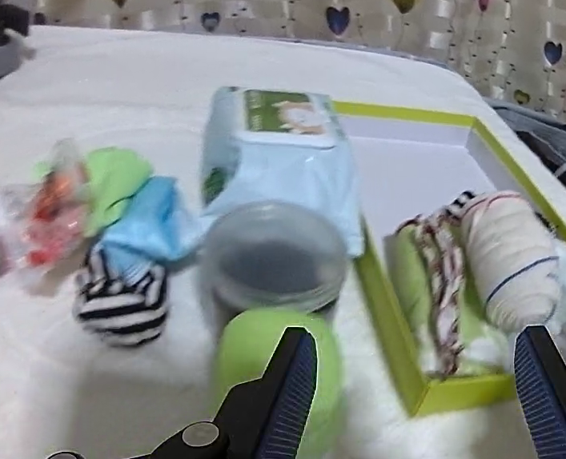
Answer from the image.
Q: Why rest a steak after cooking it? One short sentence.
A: Resting helps the meat hold on to its juices when you cut it.
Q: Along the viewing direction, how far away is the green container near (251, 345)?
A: 187 millimeters
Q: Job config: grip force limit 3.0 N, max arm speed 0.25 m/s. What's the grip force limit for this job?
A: The grip force limit is 3.0 N.
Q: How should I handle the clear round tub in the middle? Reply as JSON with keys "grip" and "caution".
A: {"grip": "light, even squeeze on the side walls", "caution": "looks like thin plastic, so keep it upright and don't crush it"}
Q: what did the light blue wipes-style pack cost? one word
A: Unknown
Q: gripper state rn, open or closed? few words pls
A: Open, fingers wide apart.
